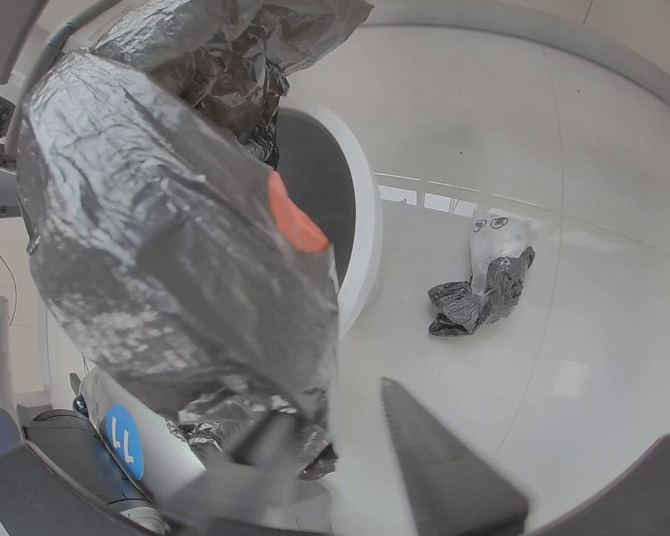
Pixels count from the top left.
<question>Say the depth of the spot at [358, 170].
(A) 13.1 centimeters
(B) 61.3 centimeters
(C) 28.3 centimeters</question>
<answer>A</answer>
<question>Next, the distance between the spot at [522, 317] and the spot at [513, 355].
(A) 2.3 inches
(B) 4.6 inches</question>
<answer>A</answer>
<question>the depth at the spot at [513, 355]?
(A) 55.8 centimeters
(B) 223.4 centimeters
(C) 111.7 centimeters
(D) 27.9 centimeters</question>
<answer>D</answer>
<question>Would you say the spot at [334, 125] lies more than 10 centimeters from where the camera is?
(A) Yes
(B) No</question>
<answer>A</answer>
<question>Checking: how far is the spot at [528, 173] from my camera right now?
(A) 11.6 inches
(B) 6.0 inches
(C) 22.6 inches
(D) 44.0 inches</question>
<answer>A</answer>
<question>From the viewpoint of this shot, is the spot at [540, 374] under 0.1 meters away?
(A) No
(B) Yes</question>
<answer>A</answer>
